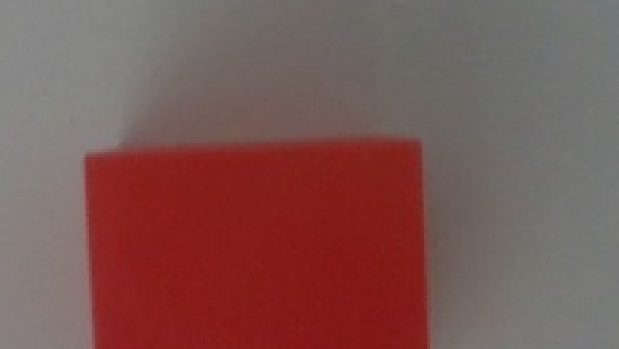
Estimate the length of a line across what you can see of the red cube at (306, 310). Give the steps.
Actual size ≈ 4.9 cm
Opposite edges: (95, 320), (424, 305)
Size in pixels = √((424 - 95)² + (320 - 305)²) = 329 px
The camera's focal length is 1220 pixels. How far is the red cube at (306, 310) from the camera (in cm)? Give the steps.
Distance = focal length · actual size / size in pixels = 1220 · 4.9 / 329 = 18.2 cm
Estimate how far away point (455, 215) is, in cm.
23.1
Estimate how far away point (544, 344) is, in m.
0.233
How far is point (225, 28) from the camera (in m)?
0.229
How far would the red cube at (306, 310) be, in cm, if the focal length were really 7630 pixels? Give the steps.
Distance = focal length · actual size / size in pixels = 7630 · 4.9 / 329 = 113.6 cm
